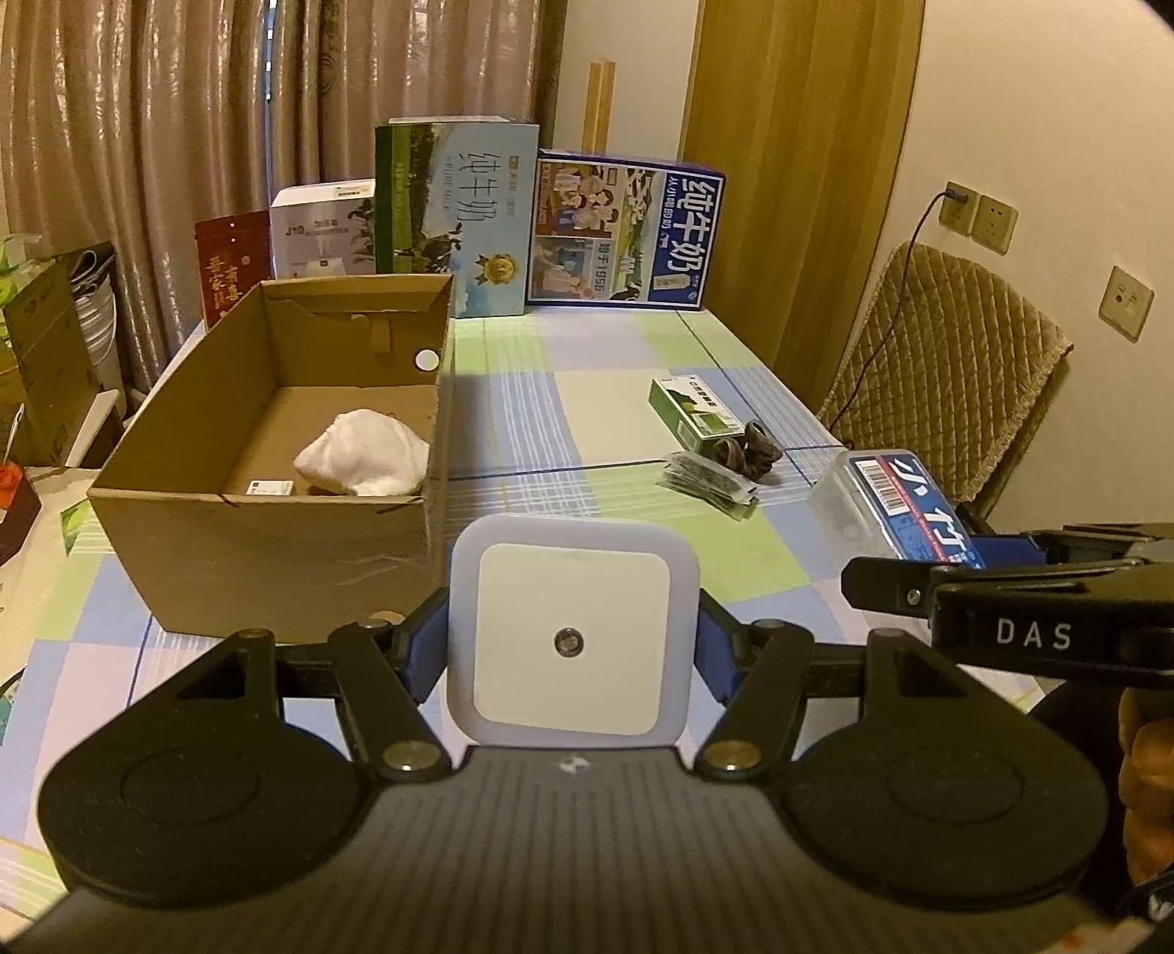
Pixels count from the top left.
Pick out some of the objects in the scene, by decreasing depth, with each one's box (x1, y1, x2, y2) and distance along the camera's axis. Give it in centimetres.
beige quilted chair: [818, 244, 1072, 513]; 77.0 cm
white cardboard box: [270, 179, 375, 278]; 58.7 cm
green white small box: [649, 375, 744, 456]; 54.8 cm
white cloth: [294, 409, 429, 496]; 41.6 cm
green white small box: [246, 480, 294, 496]; 38.8 cm
open cardboard box: [90, 275, 452, 642]; 23.6 cm
clear plastic container: [809, 449, 929, 641]; 18.8 cm

